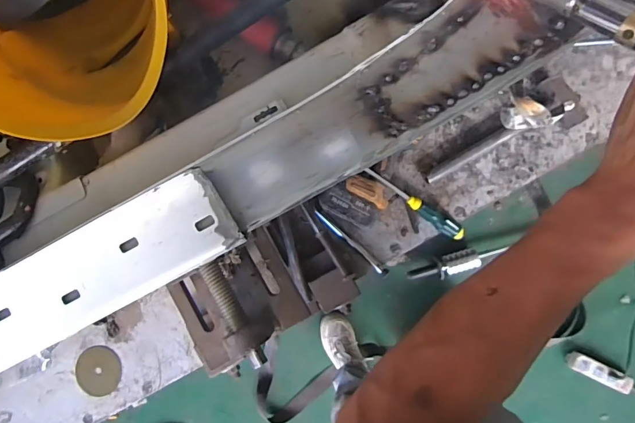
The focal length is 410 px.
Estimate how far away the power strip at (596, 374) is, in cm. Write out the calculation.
Edge pixels: (566, 356), (633, 388)
Physical size ≈ 22.2 cm
Size in the image = √((633 - 566)² + (388 - 356)²) = 74 px
Distance = focal length × physical size / size in the image = 410 × 22.2 / 74 = 123.0 cm
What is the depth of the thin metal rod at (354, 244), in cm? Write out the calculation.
Edge pixels: (314, 209), (386, 274)
Physical size ≈ 19.4 cm
Size in the image = √((386 - 314)² + (274 - 209)²) = 97 px
Distance = focal length × physical size / size in the image = 410 × 19.4 / 97 = 82.0 cm
